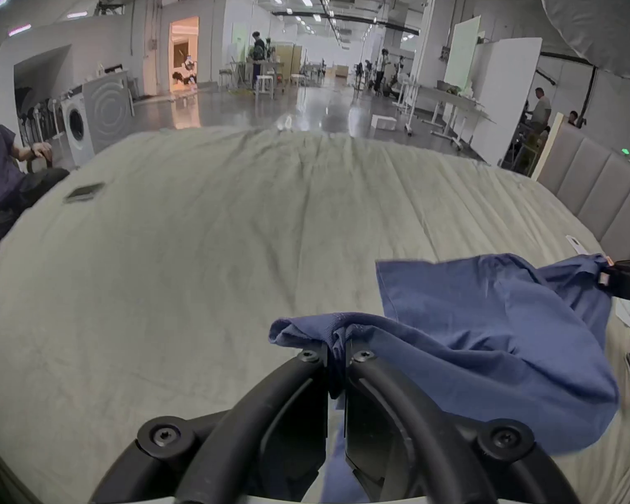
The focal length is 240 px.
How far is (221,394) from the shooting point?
0.19 m

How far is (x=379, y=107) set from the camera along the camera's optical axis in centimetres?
407.5

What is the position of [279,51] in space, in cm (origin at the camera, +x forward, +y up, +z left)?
(463.3, 519.5, 105.9)

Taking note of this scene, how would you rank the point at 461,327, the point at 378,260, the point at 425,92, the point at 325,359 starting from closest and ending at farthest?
the point at 325,359 < the point at 461,327 < the point at 378,260 < the point at 425,92

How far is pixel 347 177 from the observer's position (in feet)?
1.70

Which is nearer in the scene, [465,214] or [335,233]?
[335,233]

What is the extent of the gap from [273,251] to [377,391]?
0.28 meters

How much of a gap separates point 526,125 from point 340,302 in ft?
14.13

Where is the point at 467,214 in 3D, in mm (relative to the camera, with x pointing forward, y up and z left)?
(454, 82, -344)

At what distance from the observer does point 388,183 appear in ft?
1.69

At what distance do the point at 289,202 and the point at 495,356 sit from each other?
0.39 m

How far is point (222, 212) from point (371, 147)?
21.30 inches

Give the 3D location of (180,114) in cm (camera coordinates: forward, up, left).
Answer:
(309.8, 222.3, 231.2)

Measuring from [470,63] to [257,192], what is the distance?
396.4cm

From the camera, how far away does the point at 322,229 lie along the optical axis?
374 mm

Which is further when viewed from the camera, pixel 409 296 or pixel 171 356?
pixel 409 296

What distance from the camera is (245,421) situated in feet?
0.18

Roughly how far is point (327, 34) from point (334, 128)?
4.62 m

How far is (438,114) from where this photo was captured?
3.96 m

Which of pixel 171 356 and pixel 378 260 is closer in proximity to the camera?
pixel 171 356

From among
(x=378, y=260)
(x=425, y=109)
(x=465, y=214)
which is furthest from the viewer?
(x=425, y=109)

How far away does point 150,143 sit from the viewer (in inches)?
25.95

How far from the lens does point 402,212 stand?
429 mm
